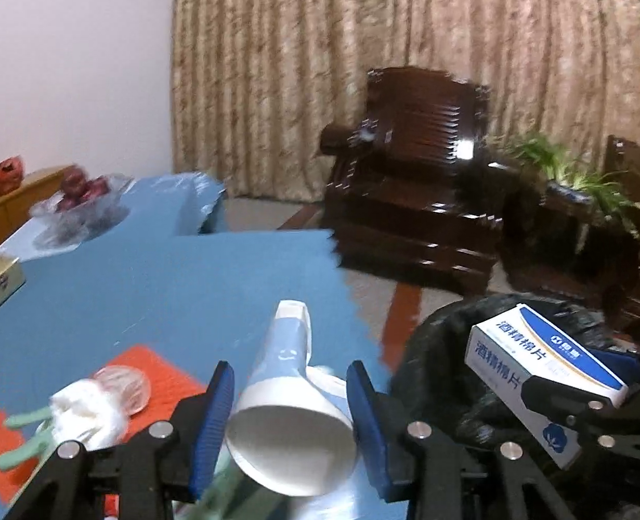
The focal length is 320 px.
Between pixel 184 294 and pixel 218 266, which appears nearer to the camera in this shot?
pixel 184 294

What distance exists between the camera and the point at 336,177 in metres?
1.352

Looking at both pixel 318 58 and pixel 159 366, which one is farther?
pixel 318 58

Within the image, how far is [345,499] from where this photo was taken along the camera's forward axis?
0.596 feet

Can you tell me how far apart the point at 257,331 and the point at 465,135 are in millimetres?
1682

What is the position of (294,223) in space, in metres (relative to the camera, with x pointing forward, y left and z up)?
(1.929, 0.155, 0.223)

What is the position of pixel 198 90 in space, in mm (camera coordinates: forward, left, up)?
(2085, 885, 1330)

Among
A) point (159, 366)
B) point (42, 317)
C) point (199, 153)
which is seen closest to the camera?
point (159, 366)

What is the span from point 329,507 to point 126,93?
244.3cm

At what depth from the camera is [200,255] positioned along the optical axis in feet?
1.560

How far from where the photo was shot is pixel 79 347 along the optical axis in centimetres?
28.8

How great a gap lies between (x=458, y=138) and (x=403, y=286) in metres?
0.912

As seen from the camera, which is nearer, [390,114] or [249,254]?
[249,254]

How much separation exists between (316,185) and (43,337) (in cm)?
205.4

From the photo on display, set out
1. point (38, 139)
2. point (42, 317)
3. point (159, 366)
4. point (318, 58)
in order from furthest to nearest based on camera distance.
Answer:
point (318, 58), point (38, 139), point (42, 317), point (159, 366)

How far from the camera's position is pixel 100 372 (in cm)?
20.5

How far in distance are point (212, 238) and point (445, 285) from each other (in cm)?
114.9

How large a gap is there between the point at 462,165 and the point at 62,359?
1.815 meters

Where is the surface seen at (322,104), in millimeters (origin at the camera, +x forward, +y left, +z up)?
(1958, -35, 1040)

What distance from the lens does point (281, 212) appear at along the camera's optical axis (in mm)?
2089

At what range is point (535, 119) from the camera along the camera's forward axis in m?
1.445

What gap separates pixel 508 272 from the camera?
4.841 feet

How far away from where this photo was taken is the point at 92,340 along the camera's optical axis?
30.1 centimetres
